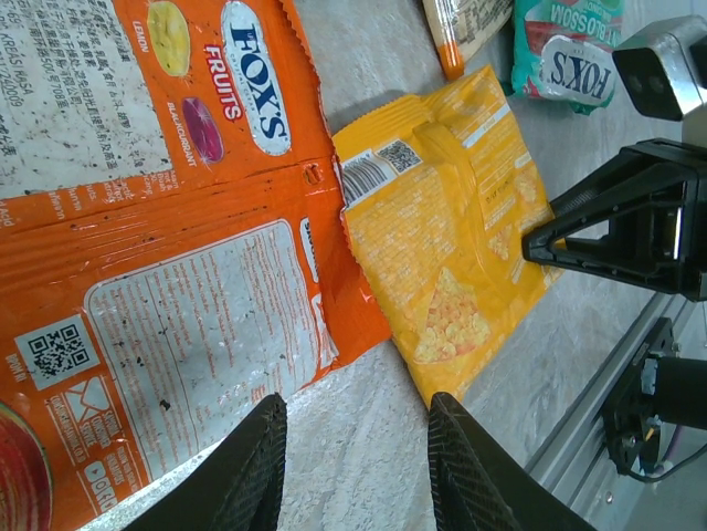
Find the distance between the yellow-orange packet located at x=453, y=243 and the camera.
19.5 centimetres.
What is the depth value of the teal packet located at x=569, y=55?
27.4 centimetres.
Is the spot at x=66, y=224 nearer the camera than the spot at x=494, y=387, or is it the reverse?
The spot at x=66, y=224.
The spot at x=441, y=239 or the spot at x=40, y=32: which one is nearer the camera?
The spot at x=40, y=32.
